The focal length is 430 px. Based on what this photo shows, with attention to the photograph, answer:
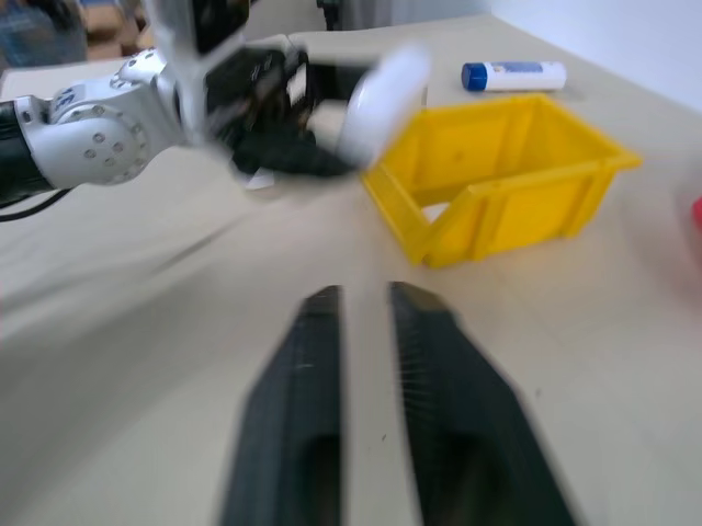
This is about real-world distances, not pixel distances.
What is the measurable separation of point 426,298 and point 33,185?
0.856 feet

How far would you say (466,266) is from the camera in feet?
1.059

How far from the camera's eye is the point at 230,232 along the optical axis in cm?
35.7

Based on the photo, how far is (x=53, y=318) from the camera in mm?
296

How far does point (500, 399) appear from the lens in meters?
0.063

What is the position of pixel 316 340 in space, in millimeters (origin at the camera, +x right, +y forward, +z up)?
(-4, 71, -13)

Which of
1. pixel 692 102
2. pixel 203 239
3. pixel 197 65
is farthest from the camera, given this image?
pixel 692 102

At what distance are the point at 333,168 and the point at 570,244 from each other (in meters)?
0.224

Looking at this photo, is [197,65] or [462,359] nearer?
[462,359]

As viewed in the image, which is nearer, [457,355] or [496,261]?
[457,355]

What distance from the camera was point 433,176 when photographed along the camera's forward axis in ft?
1.223

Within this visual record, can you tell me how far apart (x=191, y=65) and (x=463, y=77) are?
43.6 centimetres

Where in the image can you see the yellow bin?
[516,176]

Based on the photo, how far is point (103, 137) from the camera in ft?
0.798

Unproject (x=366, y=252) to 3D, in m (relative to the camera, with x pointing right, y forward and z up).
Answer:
(0.018, 0.336, 0.009)

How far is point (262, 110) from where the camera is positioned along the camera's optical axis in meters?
0.243

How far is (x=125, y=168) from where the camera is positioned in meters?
0.261

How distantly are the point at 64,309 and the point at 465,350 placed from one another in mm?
316
